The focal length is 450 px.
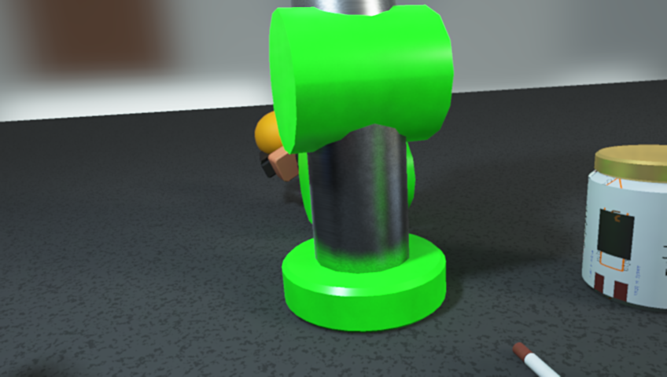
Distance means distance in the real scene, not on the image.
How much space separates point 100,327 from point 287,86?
0.24 m

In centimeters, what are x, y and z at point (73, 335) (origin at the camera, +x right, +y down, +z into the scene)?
(-20.1, 11.4, 34.4)

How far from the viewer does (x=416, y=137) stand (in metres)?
0.34

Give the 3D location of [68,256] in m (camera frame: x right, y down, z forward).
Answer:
(-0.309, 0.079, 0.519)

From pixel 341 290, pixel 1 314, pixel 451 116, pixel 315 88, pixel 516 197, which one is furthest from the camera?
pixel 451 116

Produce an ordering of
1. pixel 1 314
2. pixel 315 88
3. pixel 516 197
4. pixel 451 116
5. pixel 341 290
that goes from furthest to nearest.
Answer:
pixel 451 116 → pixel 516 197 → pixel 1 314 → pixel 341 290 → pixel 315 88

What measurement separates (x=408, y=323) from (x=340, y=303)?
0.05 metres

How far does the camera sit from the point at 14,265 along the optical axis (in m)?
0.50

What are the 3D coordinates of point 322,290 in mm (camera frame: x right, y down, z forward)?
(-8, 74, 320)

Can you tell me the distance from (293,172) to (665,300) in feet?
1.42

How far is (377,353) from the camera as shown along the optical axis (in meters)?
0.30

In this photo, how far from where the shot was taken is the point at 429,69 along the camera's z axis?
0.30 metres

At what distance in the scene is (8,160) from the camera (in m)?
1.44

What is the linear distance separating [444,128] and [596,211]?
1.22 metres

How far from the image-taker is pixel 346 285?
1.048ft

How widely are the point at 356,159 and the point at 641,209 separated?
0.659 ft

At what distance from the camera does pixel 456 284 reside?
38.6cm

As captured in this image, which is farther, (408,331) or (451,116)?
(451,116)

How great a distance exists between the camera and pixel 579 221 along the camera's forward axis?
52.4cm

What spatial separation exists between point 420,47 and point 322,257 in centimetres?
17.3

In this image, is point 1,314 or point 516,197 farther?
point 516,197

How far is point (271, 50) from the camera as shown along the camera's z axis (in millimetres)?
350
